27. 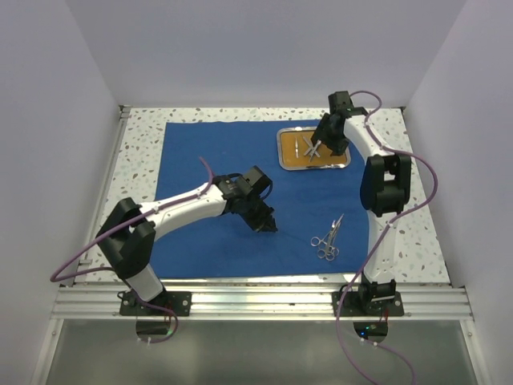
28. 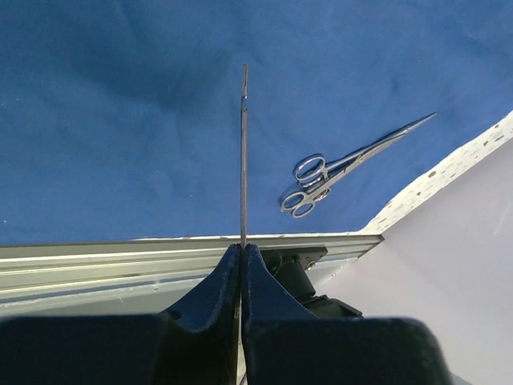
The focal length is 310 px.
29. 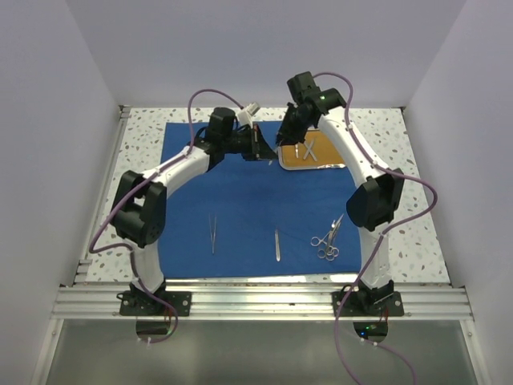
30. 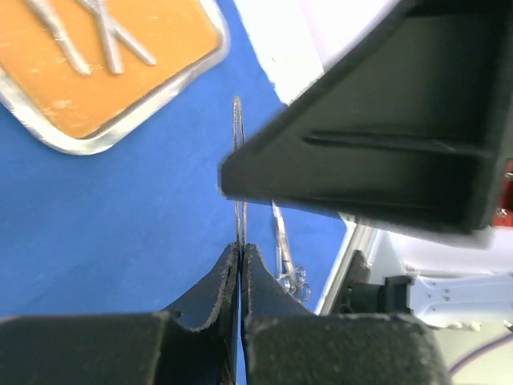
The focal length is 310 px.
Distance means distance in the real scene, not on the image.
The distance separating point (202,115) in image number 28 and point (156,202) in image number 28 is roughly 8.3 centimeters.
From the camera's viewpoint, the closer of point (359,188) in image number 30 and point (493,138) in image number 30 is point (493,138) in image number 30.
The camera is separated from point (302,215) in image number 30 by 49.2 centimeters.
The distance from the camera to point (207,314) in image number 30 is 7.0 centimeters.
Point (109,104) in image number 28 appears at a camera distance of 15.3 centimeters.
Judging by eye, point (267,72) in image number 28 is 17.7 centimeters from the camera.
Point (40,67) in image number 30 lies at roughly 23.4 centimeters from the camera.
